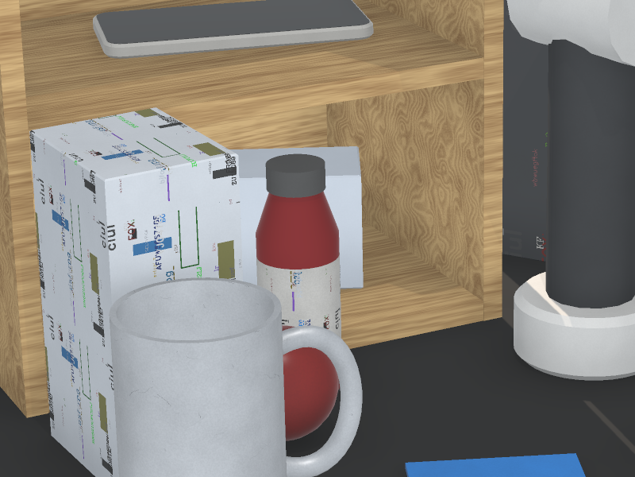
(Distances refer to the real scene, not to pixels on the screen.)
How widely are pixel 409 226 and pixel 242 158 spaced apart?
0.362 ft

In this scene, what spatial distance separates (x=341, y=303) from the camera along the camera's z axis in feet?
4.107

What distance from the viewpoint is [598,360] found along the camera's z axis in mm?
1167

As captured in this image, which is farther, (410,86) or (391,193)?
(391,193)

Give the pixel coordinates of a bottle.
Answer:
[300, 243]

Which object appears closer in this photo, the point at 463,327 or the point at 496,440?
the point at 496,440

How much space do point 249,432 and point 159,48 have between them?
0.998 feet

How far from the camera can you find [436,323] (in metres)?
1.241

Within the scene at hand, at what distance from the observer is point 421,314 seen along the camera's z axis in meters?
1.235

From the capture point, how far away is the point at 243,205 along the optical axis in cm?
125.2

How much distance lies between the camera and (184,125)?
1072 mm

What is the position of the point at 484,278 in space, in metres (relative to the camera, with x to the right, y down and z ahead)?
(0.092, 0.022, 1.245)

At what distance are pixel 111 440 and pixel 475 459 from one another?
17.5 cm

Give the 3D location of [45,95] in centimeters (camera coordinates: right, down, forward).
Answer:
(-13.9, -7.3, 115.4)

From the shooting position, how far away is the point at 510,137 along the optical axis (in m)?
1.319

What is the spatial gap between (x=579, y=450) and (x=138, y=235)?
24.6cm

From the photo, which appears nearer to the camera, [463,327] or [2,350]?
[2,350]

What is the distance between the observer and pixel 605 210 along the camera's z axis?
1.156 metres
